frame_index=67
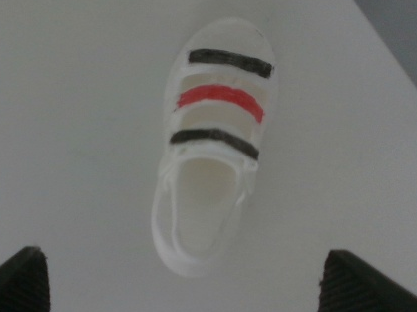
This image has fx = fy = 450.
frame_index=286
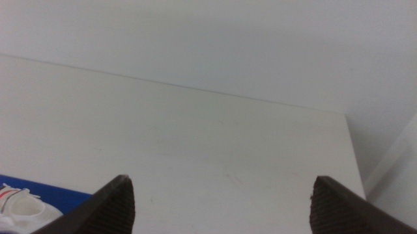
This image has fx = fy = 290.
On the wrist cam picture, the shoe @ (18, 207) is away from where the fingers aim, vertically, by 18.2 cm down.
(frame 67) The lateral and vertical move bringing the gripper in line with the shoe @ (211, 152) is 1.6 cm right and 0.8 cm up.
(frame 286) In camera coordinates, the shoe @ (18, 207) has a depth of 40.3 cm.
